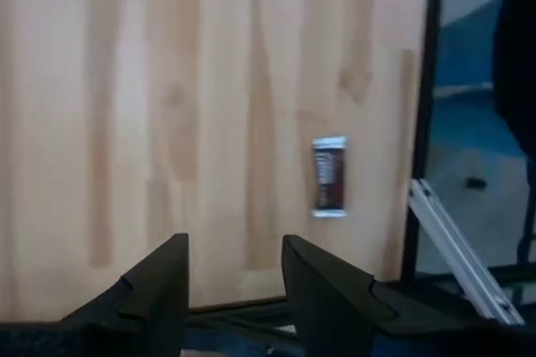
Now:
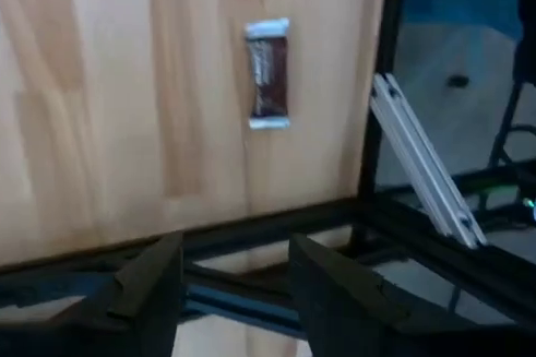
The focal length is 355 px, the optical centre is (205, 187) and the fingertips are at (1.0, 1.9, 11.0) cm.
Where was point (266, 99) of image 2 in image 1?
[328, 195]
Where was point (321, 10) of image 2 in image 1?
[369, 131]
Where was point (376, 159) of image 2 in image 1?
[415, 249]
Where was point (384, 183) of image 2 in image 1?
[425, 272]
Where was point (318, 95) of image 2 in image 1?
[366, 194]
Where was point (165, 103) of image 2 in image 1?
[251, 193]
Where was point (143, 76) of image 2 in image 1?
[238, 174]
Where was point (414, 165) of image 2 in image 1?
[450, 252]
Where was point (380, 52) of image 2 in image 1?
[415, 163]
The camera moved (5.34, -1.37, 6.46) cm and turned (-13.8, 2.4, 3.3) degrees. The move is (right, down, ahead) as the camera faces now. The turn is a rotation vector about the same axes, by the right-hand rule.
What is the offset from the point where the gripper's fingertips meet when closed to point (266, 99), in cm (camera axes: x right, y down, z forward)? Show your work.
In image 1: (328, 195)
Lens distortion: small
Without the rotation = (328, 195) rotated by (13.8, -2.4, -3.3) degrees = (312, 102)
Parallax in x = 312 - 266 = 46 px
Pixels from centre = 312 - 205 = 107 px
Depth = (focal length * move right - pixels from centre * move ahead) / parallax = (355 * 5.34 - 107 * 6.46) / 46 = (1895.7 - 691.22) / 46 = 1204.48 / 46 = 26.2 cm
Right of the camera = (x - centre x) * depth / focal length = (266 - 205) * 26.2 / 355 = 4.5 cm
Down from the camera = (y - centre y) * depth / focal length = (99 - 187) * 26.2 / 355 = -6.5 cm
Offset = (right, down, depth) - fingertips = (4.5, -6.5, 26.2) - (1.0, 1.9, 11.0) = (3.5, -8.4, 15.2) cm
Between the fingers? no
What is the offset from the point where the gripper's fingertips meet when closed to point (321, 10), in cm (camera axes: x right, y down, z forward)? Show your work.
In image 1: (369, 131)
Lens distortion: small
Without the rotation = (369, 131) rotated by (13.8, -2.4, -3.3) degrees = (356, 30)
Parallax in x = 356 - 321 = 35 px
Pixels from centre = 356 - 205 = 151 px
Depth = (focal length * move right - pixels from centre * move ahead) / parallax = (355 * 5.34 - 151 * 6.46) / 35 = (1895.7 - 975.46) / 35 = 920.24 / 35 = 26.3 cm
Right of the camera ~ 8.7 cm
Down from the camera ~ -13.2 cm
Offset = (right, down, depth) - fingertips = (8.7, -13.2, 26.3) - (1.0, 1.9, 11.0) = (7.7, -15.1, 15.3) cm
Between the fingers? no
